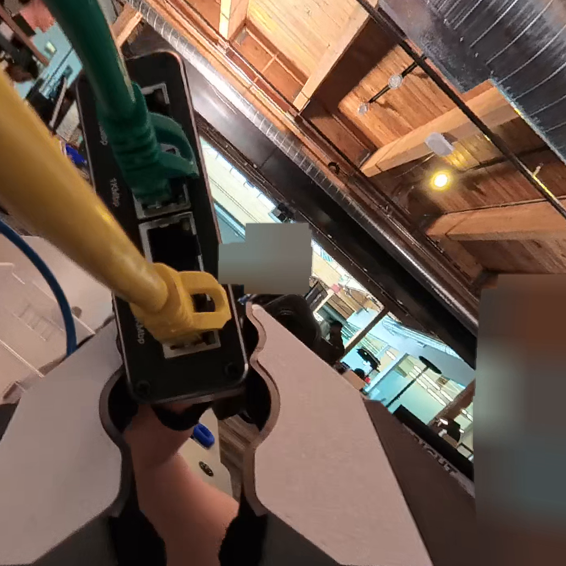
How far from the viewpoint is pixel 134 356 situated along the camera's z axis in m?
0.093

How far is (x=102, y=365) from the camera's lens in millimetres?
97

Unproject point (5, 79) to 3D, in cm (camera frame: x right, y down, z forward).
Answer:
(-2.5, -1.8, 3.9)

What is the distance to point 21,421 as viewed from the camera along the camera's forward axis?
0.252ft

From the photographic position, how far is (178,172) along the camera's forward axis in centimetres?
9.6

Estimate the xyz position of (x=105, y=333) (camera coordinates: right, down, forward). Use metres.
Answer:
(-0.048, 0.014, 0.110)

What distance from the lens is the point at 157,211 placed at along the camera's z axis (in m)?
0.099

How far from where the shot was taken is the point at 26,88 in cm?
424.0

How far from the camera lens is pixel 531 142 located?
435.2 cm

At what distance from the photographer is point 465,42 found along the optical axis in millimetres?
2640

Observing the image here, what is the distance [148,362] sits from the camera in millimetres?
94

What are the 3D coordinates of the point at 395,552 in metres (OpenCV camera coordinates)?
(0.016, 0.040, 0.064)
